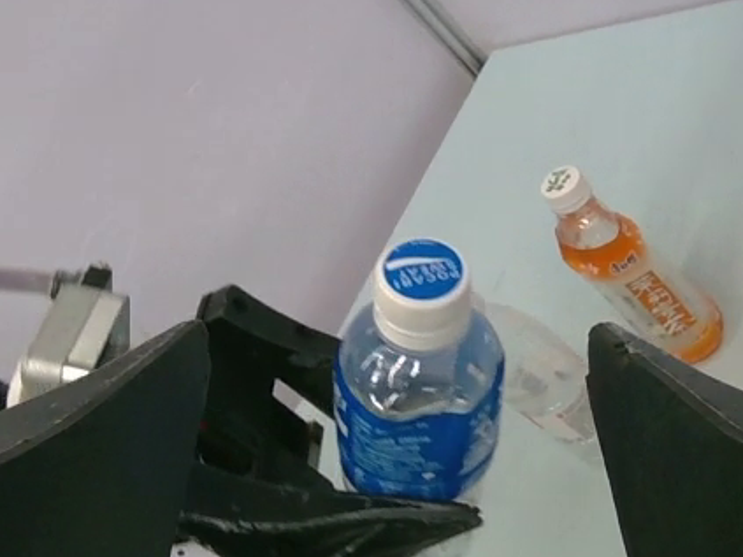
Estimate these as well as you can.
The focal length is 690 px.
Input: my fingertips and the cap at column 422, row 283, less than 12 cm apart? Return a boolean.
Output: true
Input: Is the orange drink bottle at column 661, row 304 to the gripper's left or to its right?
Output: right
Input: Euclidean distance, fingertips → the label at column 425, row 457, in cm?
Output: 10.2 cm
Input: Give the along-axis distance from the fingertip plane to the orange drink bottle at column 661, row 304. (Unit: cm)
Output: 20.9 cm
